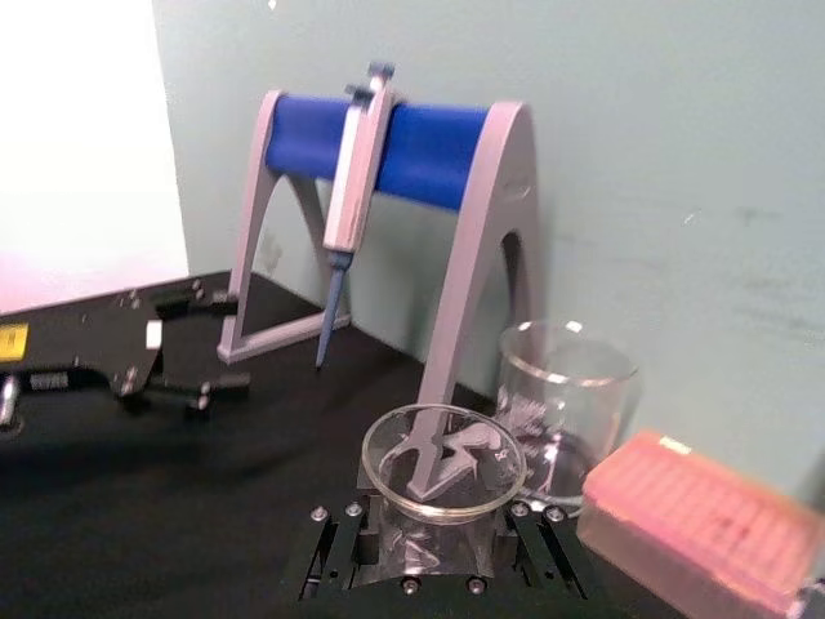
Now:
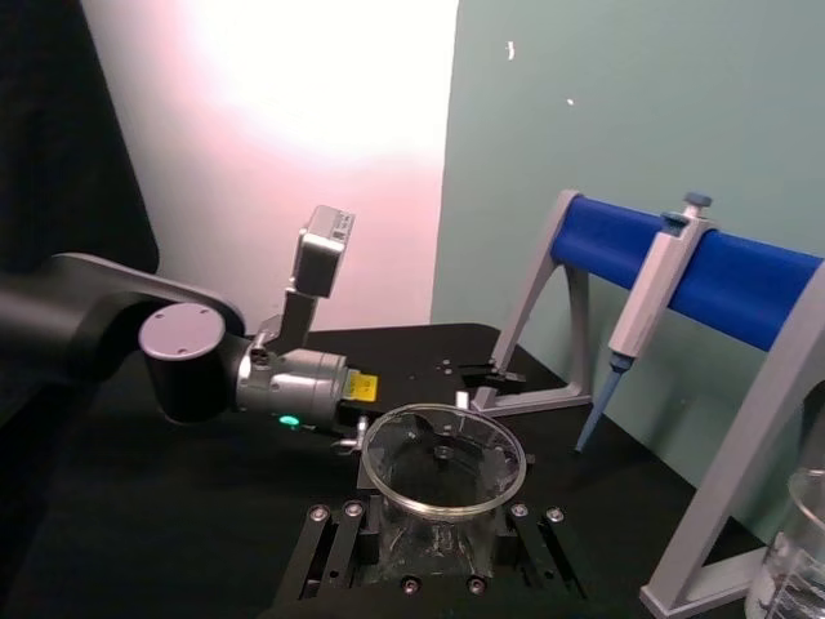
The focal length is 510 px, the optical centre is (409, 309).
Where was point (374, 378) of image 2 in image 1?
[21, 328]
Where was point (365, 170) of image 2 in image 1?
[57, 110]
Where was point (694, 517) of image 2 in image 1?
[426, 395]
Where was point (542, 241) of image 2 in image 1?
[254, 152]
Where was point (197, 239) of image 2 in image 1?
out of view
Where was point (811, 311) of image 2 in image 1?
[486, 160]
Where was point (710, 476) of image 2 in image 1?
[433, 347]
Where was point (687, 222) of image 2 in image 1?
[373, 94]
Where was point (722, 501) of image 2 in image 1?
[445, 368]
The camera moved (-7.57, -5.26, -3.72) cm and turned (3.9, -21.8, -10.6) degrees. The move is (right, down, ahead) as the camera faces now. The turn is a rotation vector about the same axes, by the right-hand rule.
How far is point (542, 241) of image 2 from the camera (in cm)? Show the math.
Same point in image 1: (254, 152)
Lens distortion: small
Without the rotation = (254, 152) rotated by (-3.9, 21.8, 10.6) degrees = (479, 187)
Parallax in x = 479 - 542 = -63 px
Pixels from centre = 479 - 409 = 70 px
Depth = (focal length · move right - pixels from centre · move ahead) / parallax = (510 · (-7.57) - 70 · (-3.72)) / (-63) = (-3860.7 - (-260.4)) / (-63) = -3600.3 / (-63) = 57.1 cm
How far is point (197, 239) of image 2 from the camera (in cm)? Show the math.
Same point in image 1: out of view, so can't triangulate
Depth ≈ 98.2 cm
